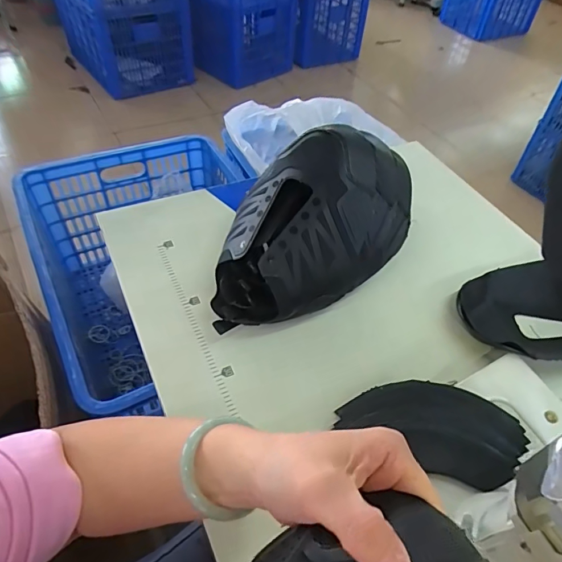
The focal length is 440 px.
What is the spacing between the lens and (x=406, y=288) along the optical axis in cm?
52.1

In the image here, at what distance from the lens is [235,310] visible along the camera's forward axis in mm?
443

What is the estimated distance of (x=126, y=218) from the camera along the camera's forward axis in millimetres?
598

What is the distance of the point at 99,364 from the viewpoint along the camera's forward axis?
0.954 metres

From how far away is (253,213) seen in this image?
1.536 ft

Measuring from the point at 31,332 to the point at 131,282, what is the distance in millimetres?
193

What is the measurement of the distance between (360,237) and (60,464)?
1.029 feet

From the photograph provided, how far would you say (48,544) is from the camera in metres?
0.302

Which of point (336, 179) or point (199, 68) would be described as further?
point (199, 68)

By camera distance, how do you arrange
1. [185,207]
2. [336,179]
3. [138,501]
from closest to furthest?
[138,501]
[336,179]
[185,207]

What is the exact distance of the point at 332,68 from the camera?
267.4 cm

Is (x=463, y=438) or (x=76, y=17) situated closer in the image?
(x=463, y=438)

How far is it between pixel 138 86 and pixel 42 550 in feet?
8.100

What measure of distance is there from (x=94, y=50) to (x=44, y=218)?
1.678 metres

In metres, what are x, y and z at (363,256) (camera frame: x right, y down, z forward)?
(0.090, -0.026, 0.463)

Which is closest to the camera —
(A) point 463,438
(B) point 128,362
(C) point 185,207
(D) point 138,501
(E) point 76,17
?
(D) point 138,501

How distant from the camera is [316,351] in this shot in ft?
1.530

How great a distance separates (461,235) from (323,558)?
488mm

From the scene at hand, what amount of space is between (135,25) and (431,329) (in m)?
2.137

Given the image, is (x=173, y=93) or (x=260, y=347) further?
(x=173, y=93)

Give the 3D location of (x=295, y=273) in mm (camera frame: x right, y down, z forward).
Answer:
(17, -8, 457)

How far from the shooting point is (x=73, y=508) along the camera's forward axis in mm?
309

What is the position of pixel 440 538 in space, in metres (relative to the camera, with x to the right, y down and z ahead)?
(0.077, 0.124, 0.206)
